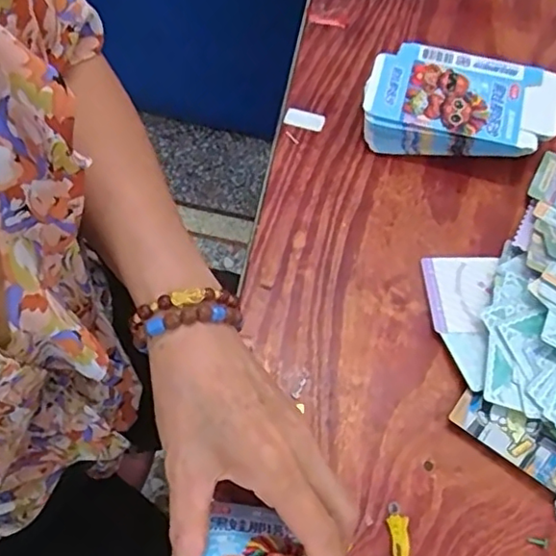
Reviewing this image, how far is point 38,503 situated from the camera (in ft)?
1.27

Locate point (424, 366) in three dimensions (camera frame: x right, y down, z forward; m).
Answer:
(0.101, 0.062, 0.409)

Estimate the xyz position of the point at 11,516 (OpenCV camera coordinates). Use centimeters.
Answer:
(-17.3, 15.5, 37.6)

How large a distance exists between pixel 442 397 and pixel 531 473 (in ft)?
0.23

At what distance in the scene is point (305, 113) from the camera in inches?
19.89

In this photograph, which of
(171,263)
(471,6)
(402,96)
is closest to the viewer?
(171,263)

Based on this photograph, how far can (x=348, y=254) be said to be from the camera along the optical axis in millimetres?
446

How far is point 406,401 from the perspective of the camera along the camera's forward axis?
398mm

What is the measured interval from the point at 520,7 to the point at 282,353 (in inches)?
17.12

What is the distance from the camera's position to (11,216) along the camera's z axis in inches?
10.02

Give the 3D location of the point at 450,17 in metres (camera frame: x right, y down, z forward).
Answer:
(0.159, -0.239, 0.570)

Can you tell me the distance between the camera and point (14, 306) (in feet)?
0.86

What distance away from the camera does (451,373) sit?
404 mm

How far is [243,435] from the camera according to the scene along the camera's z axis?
0.903ft

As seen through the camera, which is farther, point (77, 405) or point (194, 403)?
point (77, 405)

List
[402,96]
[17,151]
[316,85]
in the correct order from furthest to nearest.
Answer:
[316,85] > [402,96] > [17,151]

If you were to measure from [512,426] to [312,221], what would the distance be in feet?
0.67

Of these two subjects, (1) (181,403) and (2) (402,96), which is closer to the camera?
(1) (181,403)

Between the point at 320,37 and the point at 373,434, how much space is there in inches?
14.28

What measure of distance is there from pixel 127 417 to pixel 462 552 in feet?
0.81

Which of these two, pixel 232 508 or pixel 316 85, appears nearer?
pixel 232 508

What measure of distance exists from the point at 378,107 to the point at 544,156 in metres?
0.15

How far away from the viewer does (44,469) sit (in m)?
0.38
